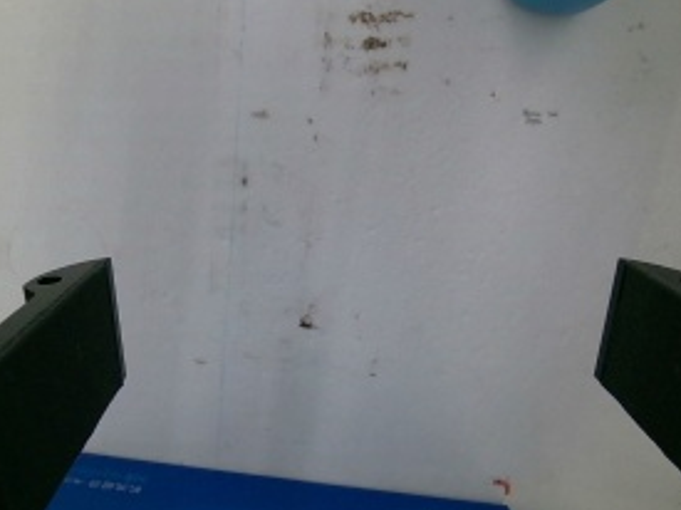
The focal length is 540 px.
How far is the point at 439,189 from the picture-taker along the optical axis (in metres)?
0.257

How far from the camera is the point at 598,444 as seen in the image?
0.916 ft

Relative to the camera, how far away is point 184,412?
10.60 inches

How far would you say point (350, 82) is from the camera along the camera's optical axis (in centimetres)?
24.9

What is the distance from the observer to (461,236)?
0.261 metres

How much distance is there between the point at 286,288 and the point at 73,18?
15.9 centimetres

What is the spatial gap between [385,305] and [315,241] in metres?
0.046

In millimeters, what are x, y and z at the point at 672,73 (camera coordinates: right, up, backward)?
(150, 83, -253)

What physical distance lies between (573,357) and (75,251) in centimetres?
25.2

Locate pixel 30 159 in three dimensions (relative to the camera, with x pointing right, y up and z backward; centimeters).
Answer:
(-14.9, 4.6, -24.9)

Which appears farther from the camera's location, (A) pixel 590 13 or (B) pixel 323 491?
(B) pixel 323 491

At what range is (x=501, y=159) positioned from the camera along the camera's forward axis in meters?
0.256

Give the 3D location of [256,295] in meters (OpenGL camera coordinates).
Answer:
(-0.042, -0.020, -0.262)

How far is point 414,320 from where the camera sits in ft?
0.873

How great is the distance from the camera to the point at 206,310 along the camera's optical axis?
0.262 meters

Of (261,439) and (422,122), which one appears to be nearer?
(422,122)

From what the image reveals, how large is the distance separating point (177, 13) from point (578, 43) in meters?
0.182

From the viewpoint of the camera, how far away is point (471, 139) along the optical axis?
0.834 feet

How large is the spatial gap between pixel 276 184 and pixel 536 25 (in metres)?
0.137

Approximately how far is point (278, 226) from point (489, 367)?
12.6 cm
